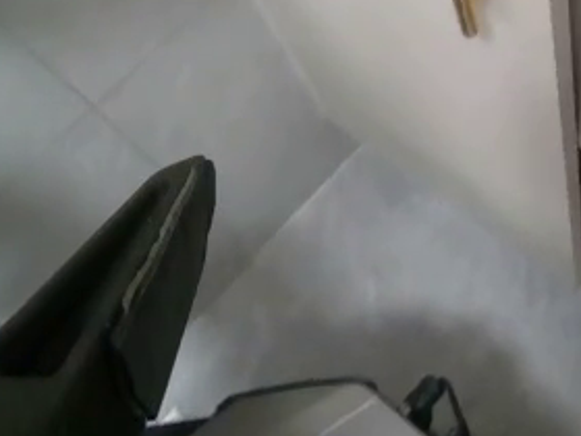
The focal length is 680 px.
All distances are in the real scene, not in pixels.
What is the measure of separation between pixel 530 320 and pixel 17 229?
0.624m

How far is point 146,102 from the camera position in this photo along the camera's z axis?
0.808 metres

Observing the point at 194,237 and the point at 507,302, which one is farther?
the point at 507,302

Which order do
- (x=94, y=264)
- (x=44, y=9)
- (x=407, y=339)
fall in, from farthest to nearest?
(x=407, y=339) → (x=44, y=9) → (x=94, y=264)

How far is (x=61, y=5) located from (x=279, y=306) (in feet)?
1.824

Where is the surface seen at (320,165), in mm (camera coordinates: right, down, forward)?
(47, -81, 1044)

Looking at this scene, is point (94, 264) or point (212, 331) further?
point (212, 331)

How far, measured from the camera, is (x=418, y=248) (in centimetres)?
96.7

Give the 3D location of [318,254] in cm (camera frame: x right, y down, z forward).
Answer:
(4.5, 5.6, 105.9)

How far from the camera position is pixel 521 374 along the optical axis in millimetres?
842

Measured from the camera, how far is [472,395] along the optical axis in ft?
2.868

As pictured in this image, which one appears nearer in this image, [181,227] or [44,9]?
[181,227]

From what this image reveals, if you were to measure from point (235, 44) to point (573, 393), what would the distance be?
0.594 meters

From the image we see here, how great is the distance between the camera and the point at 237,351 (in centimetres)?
110.4

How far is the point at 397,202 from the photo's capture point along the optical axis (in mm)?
1002

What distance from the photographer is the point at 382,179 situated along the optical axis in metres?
1.026

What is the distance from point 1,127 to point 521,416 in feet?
2.213

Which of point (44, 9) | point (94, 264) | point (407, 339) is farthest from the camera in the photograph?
point (407, 339)

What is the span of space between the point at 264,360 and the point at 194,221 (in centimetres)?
97.8

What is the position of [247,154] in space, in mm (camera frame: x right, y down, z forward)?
(-55, -87, 946)

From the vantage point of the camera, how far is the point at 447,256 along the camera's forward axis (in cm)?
93.9

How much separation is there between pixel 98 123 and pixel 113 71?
2.56 inches

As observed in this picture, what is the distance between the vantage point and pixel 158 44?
0.769 meters
